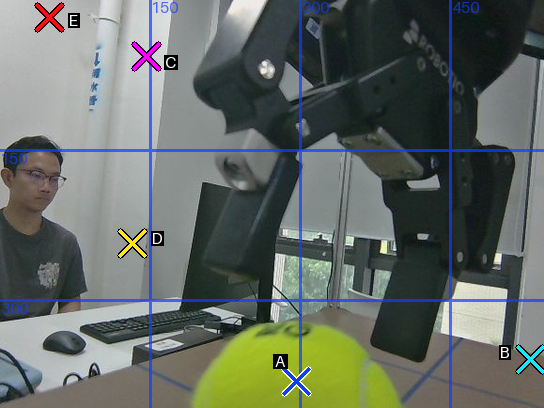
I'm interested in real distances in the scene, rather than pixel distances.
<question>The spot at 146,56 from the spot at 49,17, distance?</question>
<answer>58.9 cm</answer>
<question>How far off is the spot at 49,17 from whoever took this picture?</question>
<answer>240.9 cm</answer>
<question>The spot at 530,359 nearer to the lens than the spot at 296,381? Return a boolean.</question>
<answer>False</answer>
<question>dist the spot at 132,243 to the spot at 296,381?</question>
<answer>238.7 cm</answer>
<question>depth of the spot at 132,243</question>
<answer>236.7 cm</answer>
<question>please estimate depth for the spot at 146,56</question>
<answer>240.9 cm</answer>
